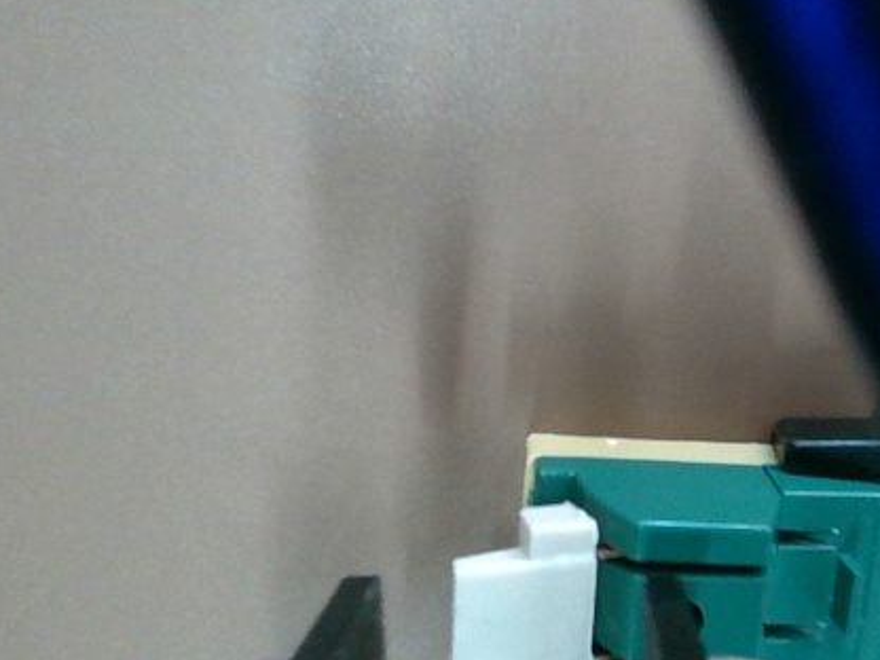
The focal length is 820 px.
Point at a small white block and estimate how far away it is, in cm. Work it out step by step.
Location: (523, 618)
Opposite edges: (453, 600), (595, 605)
Size in pixels = √((595 - 453)² + (605 - 600)²) = 142 px
True size ≈ 2.7 cm
Distance from the camera = focal length × true size / size in pixels = 820 × 2.7 / 142 = 15.6 cm
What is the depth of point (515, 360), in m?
0.192
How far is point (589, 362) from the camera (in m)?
0.193
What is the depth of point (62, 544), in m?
0.195
